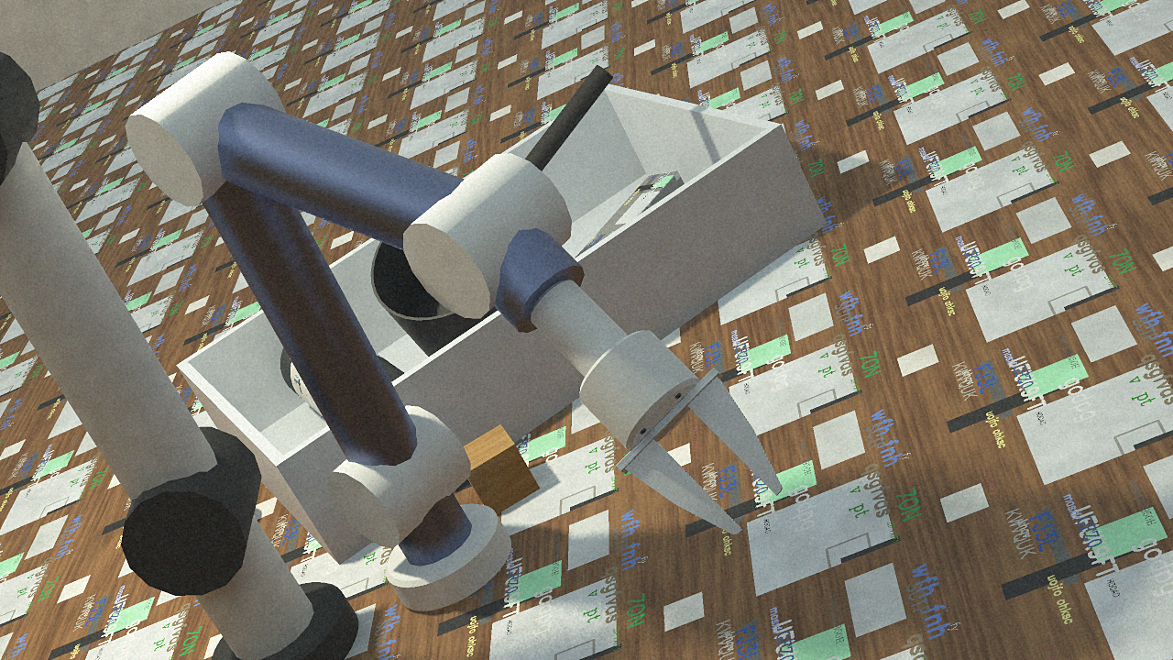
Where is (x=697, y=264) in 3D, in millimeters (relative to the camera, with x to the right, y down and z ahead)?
(111, -65, 1875)

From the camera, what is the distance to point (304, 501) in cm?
175.2

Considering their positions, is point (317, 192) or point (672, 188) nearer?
point (317, 192)

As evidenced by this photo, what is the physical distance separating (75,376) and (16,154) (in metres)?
0.18

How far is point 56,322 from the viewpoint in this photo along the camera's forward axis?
4.847 feet

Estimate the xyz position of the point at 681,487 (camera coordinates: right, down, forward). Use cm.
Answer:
(6.5, 10.8, 129.1)

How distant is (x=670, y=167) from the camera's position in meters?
2.18

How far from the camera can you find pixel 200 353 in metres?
2.08

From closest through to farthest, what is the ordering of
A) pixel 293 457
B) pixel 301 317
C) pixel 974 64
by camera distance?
pixel 301 317 → pixel 293 457 → pixel 974 64

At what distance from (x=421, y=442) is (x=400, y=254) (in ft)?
1.46

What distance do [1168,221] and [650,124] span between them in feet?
2.29

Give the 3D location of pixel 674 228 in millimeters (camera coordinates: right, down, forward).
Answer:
(86, -99, 1854)

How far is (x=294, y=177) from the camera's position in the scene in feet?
4.59

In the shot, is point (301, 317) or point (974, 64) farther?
point (974, 64)

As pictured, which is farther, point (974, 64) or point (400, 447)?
point (974, 64)

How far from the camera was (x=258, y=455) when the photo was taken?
1831 mm

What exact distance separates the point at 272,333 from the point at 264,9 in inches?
85.53

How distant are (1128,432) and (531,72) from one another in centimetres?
158.8

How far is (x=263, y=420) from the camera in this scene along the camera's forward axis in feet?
6.99

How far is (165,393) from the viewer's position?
153.8cm

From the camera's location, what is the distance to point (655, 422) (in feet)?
4.26

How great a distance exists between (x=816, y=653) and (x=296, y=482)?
597 millimetres

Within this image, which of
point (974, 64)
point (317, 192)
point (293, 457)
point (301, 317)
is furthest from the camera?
point (974, 64)
